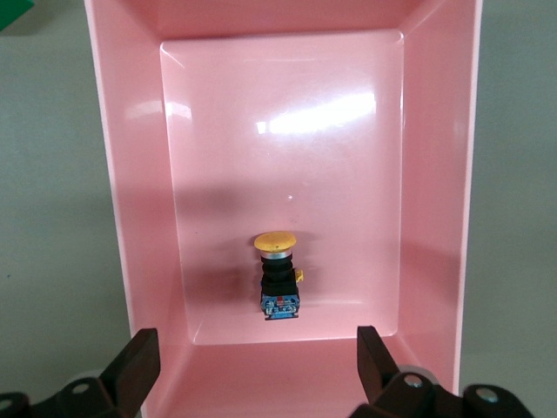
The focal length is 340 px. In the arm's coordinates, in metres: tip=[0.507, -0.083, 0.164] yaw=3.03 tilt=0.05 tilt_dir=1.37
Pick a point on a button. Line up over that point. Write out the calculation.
Button: pixel (276, 277)
Going straight down, the gripper lands at: (267, 252)
Offset right in the picture ~ 0.008 m
Offset up in the picture ~ -0.025 m
Picture right, in the arm's axes = (cos(yaw), sin(yaw)) = (cos(3.03), sin(3.03)) = (-0.994, 0.111)
Picture up, in the arm's axes = (-sin(yaw), cos(yaw)) = (-0.111, -0.994)
Move = offset right * picture right + offset up * picture up = 0.008 * (-0.994, 0.111) + (-0.025) * (-0.111, -0.994) = (-0.005, 0.026) m
New position = tip + move = (0.507, -0.083) + (-0.005, 0.026) = (0.502, -0.057) m
Distance to move = sqrt((-0.005)**2 + 0.026**2) = 0.026 m
Lined up already (within 0.02 m)? 0.026 >= 0.02, so no
